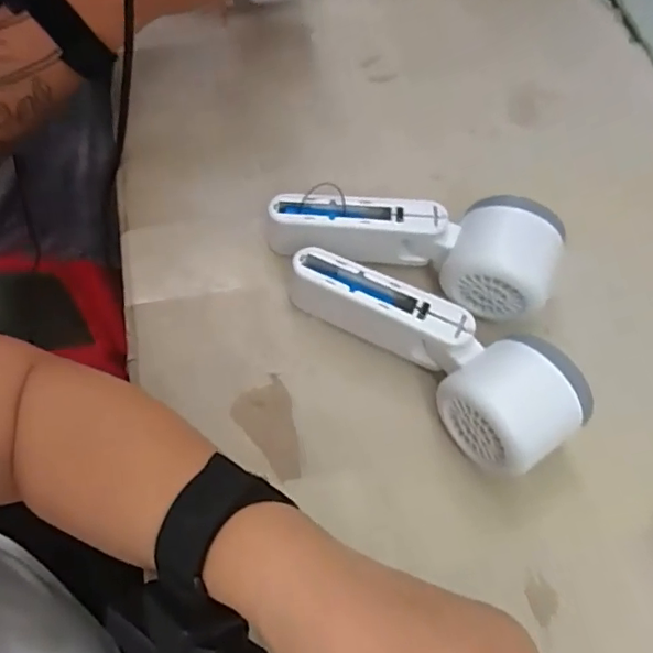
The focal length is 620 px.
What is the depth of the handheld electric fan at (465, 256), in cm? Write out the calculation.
Edges: (269, 245), (562, 250)
Real size ≈ 17.5 cm
Size in pixels = √((562 - 269)² + (250 - 245)²) = 293 px
Distance from the camera = focal length · real size / size in pixels = 620 · 17.5 / 293 = 37.0 cm
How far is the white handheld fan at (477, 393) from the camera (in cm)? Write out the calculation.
Edges: (303, 248), (543, 459)
Real size ≈ 17.6 cm
Size in pixels = √((543 - 303)² + (459 - 248)²) = 320 px
Distance from the camera = focal length · real size / size in pixels = 620 · 17.6 / 320 = 34.1 cm
